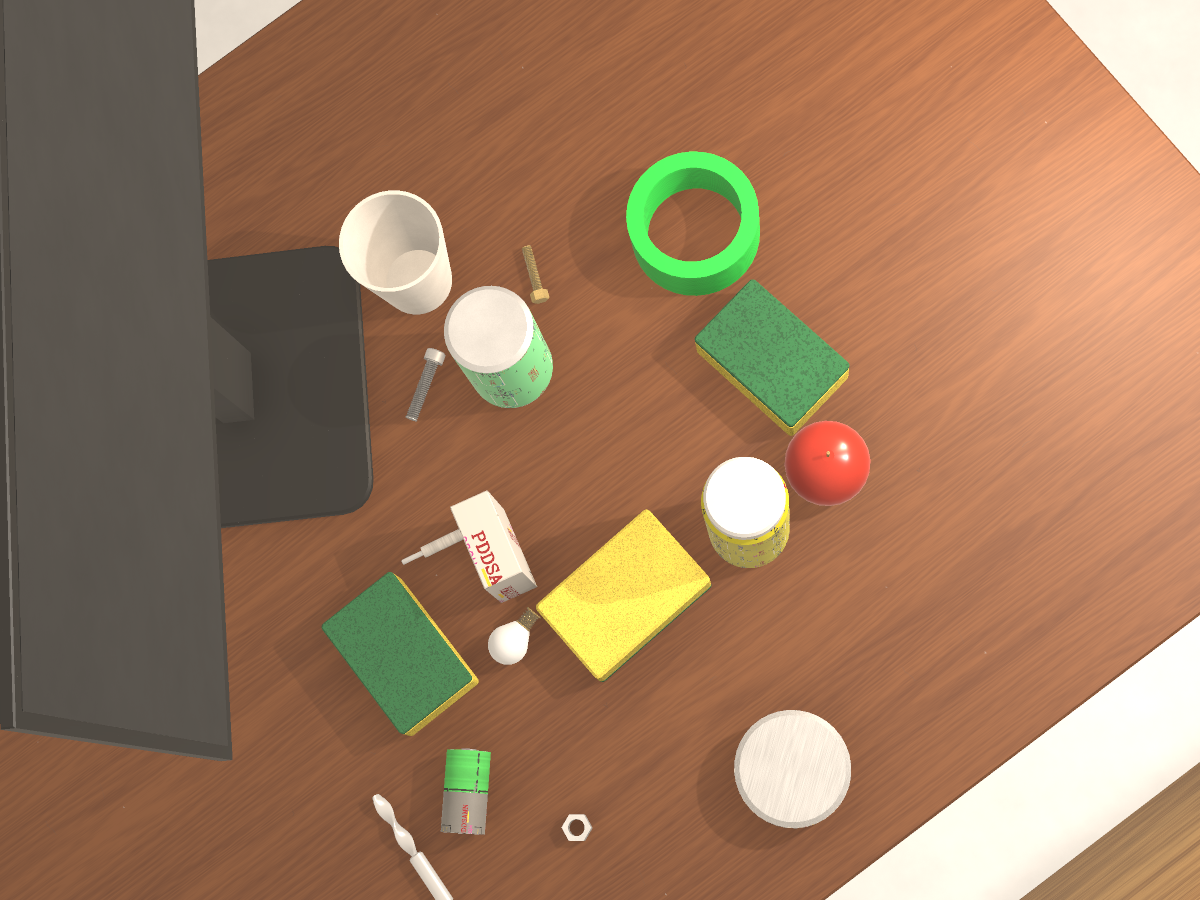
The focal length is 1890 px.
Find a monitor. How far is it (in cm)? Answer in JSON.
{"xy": [144, 384], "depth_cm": 120.2}
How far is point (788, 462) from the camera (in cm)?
141.6
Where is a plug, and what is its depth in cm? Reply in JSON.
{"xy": [436, 546], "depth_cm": 146.4}
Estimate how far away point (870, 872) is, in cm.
220.7
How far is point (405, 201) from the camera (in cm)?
143.4
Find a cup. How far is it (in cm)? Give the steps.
Pixel: (397, 251)
Edge pixels: (349, 213), (451, 281)
Span in the image = sqrt((451 - 349)**2 + (281 - 213)**2) = 123 px
Actual span ~ 9.7 cm
Distance = focal length * actual span / span in the image = 1890 * 9.7 / 123 = 149.0 cm
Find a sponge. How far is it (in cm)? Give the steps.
Pixel: (399, 654)
Edge pixels: (356, 597), (442, 710)
Span in the image = sqrt((442 - 356)**2 + (710 - 597)**2) = 142 px
Actual span ~ 10.8 cm
Distance = focal length * actual span / span in the image = 1890 * 10.8 / 142 = 143.7 cm
